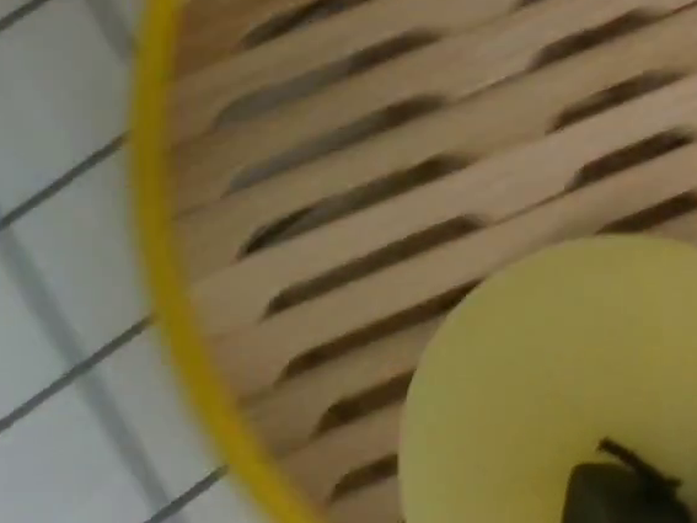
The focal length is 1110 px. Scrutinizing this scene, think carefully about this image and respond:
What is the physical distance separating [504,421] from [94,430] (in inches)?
6.06

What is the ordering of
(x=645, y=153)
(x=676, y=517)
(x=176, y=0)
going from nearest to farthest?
(x=676, y=517) < (x=176, y=0) < (x=645, y=153)

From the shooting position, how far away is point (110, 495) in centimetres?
25.6

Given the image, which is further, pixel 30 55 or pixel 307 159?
pixel 30 55

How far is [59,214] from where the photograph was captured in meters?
0.259

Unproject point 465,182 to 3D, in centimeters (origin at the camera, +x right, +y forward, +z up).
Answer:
(2.4, 23.3, 1.6)

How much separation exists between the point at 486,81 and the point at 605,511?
14.3 centimetres

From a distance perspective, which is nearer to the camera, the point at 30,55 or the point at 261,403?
the point at 261,403

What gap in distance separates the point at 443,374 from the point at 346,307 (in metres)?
0.097

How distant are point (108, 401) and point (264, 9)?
0.098 metres

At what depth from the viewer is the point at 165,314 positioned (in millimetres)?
206

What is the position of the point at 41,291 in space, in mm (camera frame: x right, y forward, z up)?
(-73, 257, -7)

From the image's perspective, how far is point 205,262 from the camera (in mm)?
220

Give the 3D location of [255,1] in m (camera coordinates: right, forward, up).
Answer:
(-0.019, 0.226, 0.053)

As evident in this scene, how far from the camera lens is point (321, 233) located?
22.7 cm

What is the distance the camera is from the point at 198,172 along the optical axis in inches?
8.71

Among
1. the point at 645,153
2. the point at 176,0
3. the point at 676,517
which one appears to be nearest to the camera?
the point at 676,517

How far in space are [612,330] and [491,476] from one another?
0.069 ft

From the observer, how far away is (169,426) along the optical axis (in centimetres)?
26.0

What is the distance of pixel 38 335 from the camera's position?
0.256 m

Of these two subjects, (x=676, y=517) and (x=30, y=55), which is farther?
(x=30, y=55)

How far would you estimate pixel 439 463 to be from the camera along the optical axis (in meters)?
0.126
